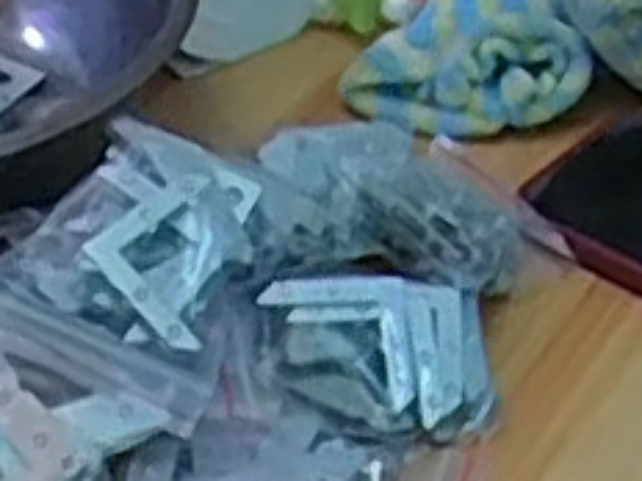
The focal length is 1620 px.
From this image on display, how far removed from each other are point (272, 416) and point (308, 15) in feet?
0.779

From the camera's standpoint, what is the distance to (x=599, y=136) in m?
0.570

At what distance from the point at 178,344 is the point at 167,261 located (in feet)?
0.088

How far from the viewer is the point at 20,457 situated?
1.433 feet

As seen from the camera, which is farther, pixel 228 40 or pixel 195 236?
pixel 228 40

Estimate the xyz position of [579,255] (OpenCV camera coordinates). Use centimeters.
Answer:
(8.5, 0.5, 52.9)

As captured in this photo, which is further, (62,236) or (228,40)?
(228,40)

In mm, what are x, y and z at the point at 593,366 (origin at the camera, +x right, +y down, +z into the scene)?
(83, 39, 491)

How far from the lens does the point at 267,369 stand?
0.462 metres

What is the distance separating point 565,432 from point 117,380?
132mm

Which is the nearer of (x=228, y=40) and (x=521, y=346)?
(x=521, y=346)

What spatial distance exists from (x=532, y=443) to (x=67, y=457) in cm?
13.3

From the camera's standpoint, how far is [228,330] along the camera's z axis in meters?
0.460

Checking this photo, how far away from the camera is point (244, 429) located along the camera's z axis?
1.454 feet

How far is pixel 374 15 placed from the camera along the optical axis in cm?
63.8

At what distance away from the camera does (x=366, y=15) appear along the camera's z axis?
0.637 m

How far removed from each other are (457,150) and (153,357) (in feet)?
0.536

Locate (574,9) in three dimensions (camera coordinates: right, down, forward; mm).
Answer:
(91, -84, 579)

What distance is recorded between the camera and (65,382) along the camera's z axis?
1.451 ft

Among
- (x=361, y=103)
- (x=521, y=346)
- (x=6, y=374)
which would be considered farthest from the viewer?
(x=361, y=103)

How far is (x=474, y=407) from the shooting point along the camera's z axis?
47.0 cm

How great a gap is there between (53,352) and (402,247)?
113 millimetres

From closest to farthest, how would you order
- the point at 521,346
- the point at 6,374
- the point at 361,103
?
the point at 6,374
the point at 521,346
the point at 361,103
